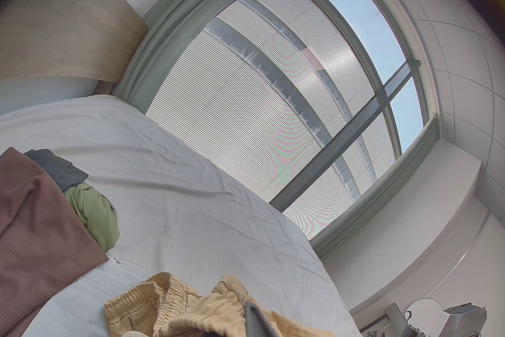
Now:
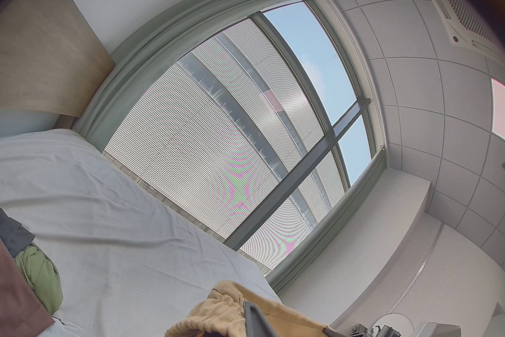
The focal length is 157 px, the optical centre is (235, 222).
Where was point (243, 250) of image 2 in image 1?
[285, 215]
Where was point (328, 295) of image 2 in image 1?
[370, 268]
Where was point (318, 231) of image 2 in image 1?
[363, 202]
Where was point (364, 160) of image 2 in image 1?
[417, 127]
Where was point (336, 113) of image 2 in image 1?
[387, 71]
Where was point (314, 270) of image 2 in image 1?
[358, 240]
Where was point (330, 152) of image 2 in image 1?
[381, 114]
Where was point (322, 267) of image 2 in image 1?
[366, 238]
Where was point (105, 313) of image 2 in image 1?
[164, 254]
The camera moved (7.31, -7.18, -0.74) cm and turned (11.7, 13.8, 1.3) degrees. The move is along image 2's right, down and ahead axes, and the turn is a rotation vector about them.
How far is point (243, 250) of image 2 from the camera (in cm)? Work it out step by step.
In image 1: (285, 215)
Lens distortion: small
With the camera's turn undone = (285, 215) rotated by (-11.7, -13.8, -1.3) degrees = (246, 246)
Disparity in y = 246 - 250 = -4 px, too small to triangulate
Estimated depth ~ 160.3 cm
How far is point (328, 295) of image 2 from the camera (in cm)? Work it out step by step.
In image 1: (370, 268)
Lens distortion: too large to triangulate
Estimated depth ~ 162.9 cm
